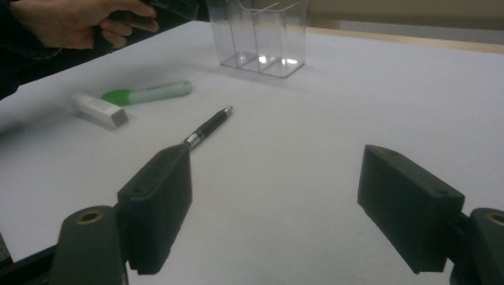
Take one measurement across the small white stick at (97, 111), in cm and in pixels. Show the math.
Actual span ≈ 2.4 cm
Edges: (94, 118), (103, 99)
Span in pixels = √((103 − 94)² + (118 − 99)²) = 21 px
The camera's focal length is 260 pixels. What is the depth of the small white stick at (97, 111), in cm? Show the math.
Distance from the camera = focal length × actual span ÷ span in pixels = 260 × 2.4 ÷ 21 = 29.7 cm
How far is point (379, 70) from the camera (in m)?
0.338
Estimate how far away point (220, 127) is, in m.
0.279
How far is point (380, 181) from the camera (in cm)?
8.5
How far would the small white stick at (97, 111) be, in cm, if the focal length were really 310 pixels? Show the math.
Distance from the camera = focal length × actual span ÷ span in pixels = 310 × 2.4 ÷ 21 = 35.4 cm
